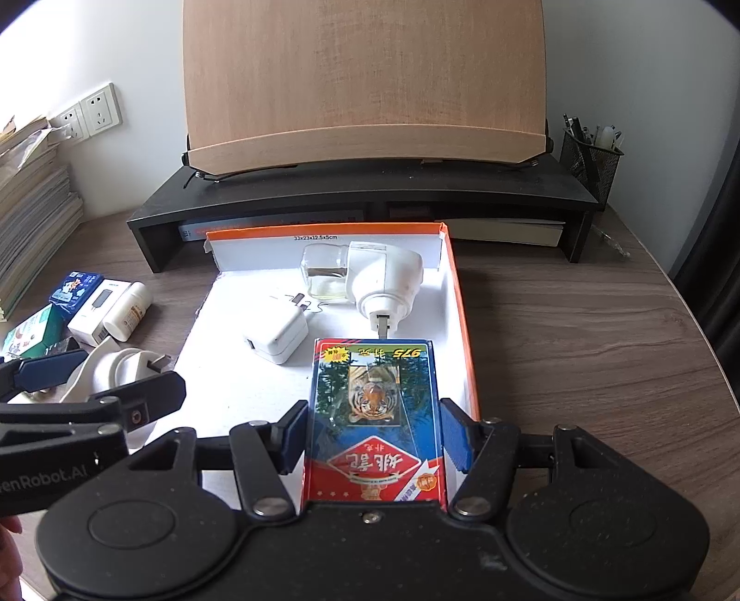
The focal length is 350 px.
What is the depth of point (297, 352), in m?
0.257
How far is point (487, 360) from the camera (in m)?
0.248
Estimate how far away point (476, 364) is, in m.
0.246
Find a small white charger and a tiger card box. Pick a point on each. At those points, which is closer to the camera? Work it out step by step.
Small white charger: pixel (276, 326), depth ~ 24.0 cm
Tiger card box: pixel (373, 445), depth ~ 12.3 cm
Depths: 12.3 < 24.0
Answer: tiger card box
